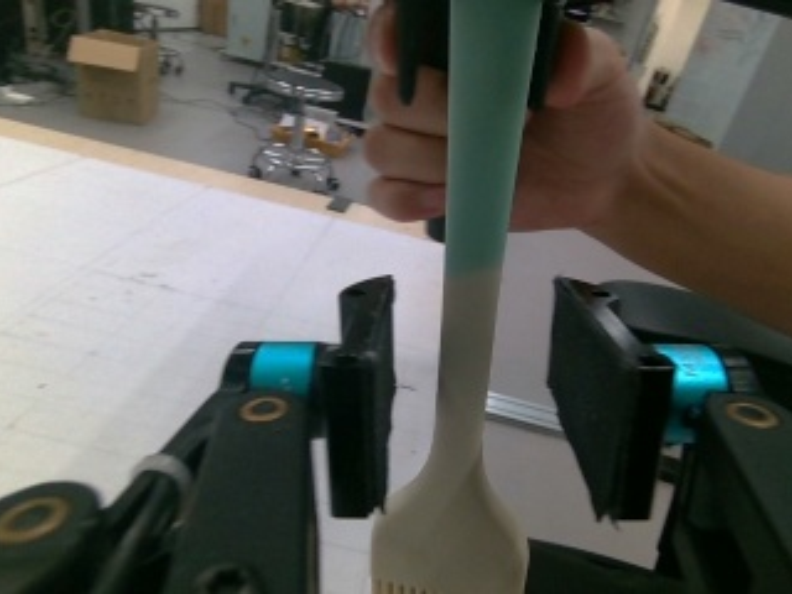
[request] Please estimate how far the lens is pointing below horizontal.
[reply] 28 deg
